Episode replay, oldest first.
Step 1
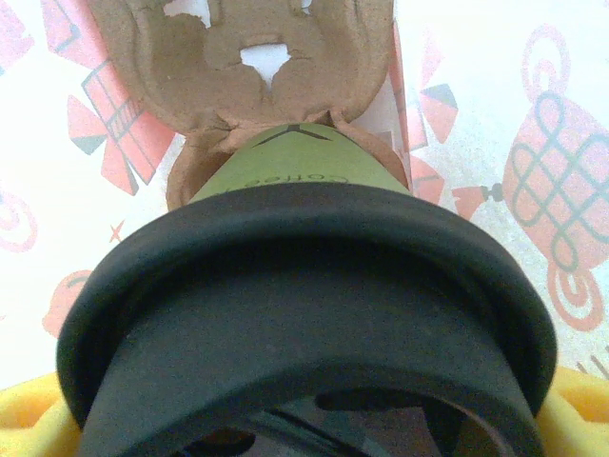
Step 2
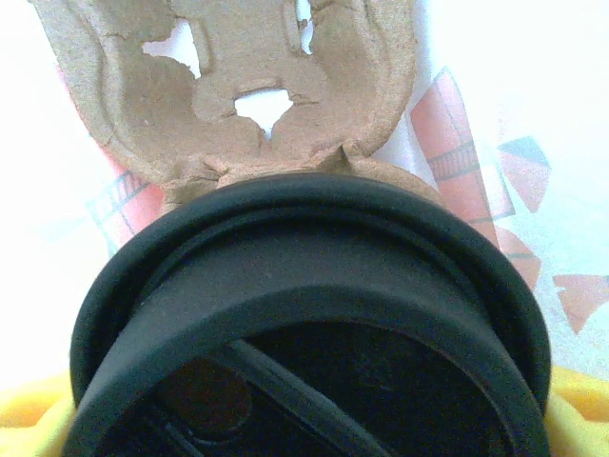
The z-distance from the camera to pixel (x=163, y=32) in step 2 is 13.3 cm.
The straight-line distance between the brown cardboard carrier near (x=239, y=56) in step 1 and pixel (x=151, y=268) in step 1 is 14.3 cm.
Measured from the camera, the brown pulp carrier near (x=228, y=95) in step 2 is 13.8 cm away.
